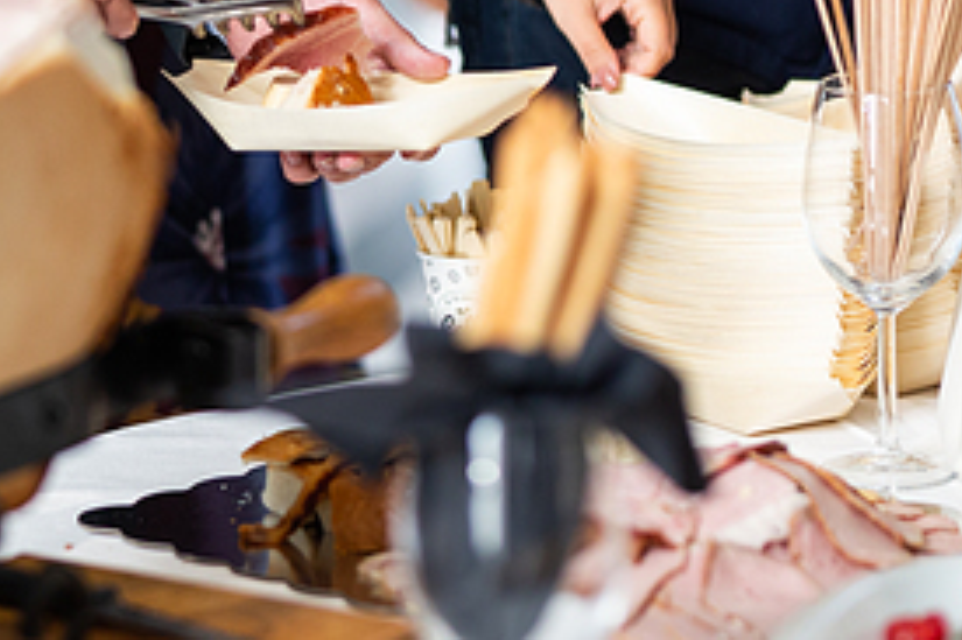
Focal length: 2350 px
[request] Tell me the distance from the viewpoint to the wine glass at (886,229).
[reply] 1.24 meters.
